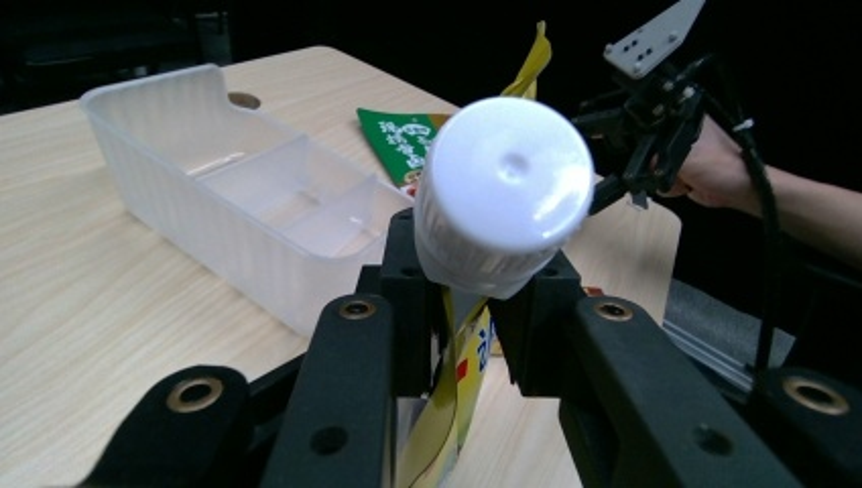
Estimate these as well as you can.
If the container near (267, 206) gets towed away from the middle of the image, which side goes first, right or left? left
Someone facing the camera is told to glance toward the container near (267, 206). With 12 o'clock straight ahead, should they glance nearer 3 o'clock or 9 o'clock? 3 o'clock
